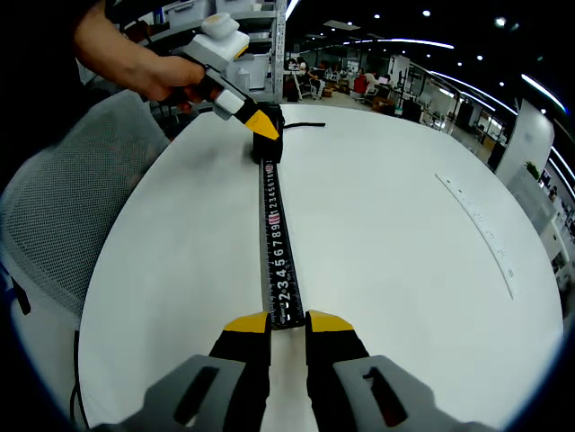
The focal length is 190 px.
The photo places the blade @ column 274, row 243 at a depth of 168 mm.
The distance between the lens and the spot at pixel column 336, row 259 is 171 mm.
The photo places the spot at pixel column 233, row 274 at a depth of 157 mm.
